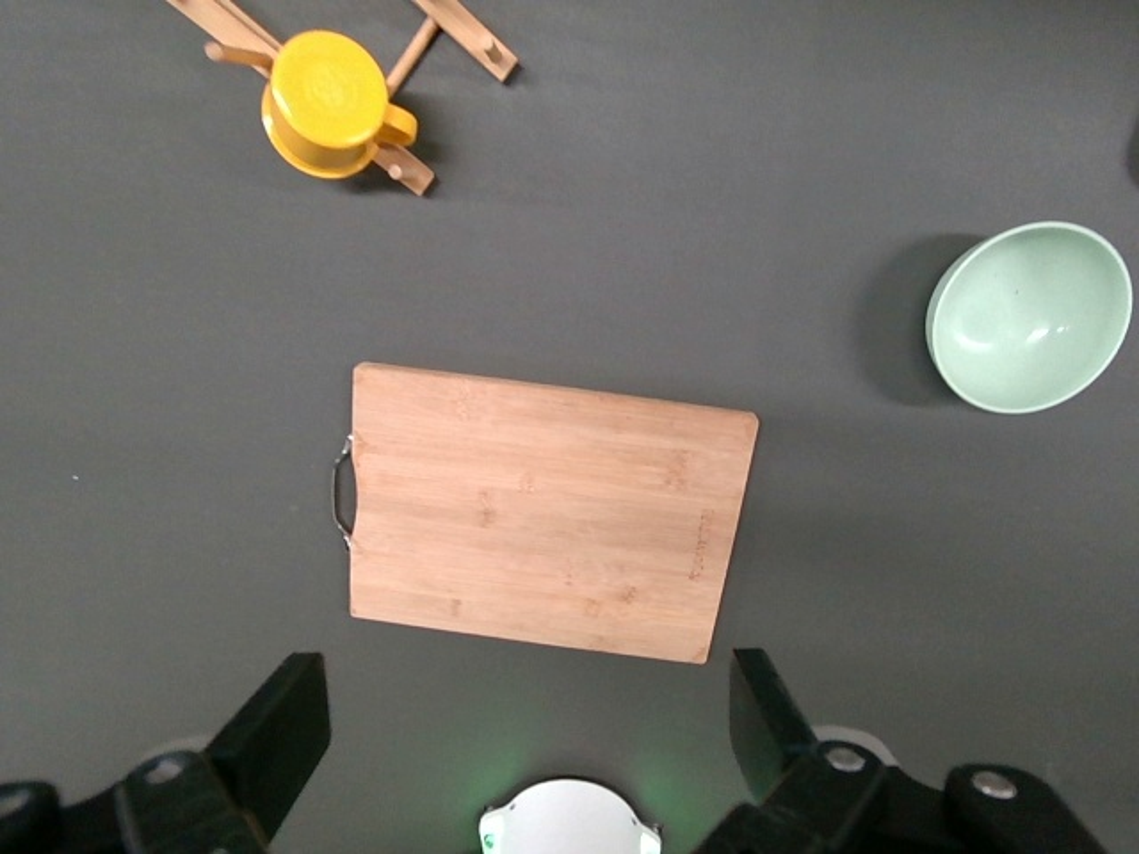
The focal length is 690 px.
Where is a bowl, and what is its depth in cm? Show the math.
Pixel: (1033, 317)
Edges: (991, 238), (1071, 397)
Apparent span = √((1071 − 991)² + (397 − 238)²) = 178 px
Actual span ≈ 12.9 cm
Depth = focal length × actual span ÷ apparent span = 690 × 12.9 ÷ 178 = 50.0 cm
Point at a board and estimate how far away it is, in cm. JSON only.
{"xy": [541, 513], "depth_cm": 58.8}
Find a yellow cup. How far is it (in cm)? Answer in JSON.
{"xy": [328, 102], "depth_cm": 41.2}
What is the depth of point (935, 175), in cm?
50.5
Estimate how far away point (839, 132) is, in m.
0.499
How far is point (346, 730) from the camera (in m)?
0.684
